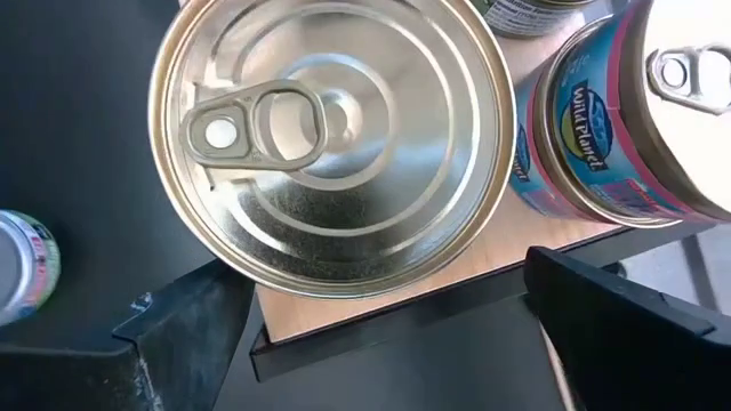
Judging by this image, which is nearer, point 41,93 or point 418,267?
point 418,267

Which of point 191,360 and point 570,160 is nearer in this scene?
point 191,360

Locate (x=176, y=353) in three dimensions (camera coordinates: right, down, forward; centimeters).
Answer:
(-3.5, 2.8, 6.9)

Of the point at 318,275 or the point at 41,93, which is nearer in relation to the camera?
the point at 318,275

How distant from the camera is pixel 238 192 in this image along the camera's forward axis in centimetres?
8.8

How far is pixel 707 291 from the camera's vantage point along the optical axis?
1.172 feet

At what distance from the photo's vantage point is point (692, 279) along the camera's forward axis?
0.356 m

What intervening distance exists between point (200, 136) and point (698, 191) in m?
0.131

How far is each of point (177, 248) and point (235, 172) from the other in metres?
0.242

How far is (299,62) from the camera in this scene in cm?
9.3

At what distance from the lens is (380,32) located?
0.092m

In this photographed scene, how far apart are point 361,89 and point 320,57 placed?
1.3 cm

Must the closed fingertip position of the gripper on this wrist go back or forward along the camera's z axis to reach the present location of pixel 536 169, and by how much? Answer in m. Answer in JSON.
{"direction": "forward", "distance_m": 0.044}

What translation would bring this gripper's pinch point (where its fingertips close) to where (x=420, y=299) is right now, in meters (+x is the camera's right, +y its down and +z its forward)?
(0.015, 0.023, 0.056)

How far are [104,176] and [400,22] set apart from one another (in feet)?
0.958

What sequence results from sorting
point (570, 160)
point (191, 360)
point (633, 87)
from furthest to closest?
point (570, 160), point (633, 87), point (191, 360)

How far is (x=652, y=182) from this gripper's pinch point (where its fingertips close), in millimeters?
80

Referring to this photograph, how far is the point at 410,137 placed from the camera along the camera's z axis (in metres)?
0.092

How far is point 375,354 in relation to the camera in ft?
1.027

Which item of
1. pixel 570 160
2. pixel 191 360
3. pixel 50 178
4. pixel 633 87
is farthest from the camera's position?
pixel 50 178

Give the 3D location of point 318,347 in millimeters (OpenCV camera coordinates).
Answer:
(-19, 59, 154)

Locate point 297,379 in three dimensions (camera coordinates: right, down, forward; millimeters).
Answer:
(-54, 142, 303)

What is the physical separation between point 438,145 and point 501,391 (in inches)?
12.28

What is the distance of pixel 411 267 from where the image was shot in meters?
0.088

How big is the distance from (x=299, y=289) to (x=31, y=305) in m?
0.278

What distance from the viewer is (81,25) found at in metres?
0.294

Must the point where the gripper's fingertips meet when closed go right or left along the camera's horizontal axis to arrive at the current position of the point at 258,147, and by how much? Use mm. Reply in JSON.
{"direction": "left", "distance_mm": 34}
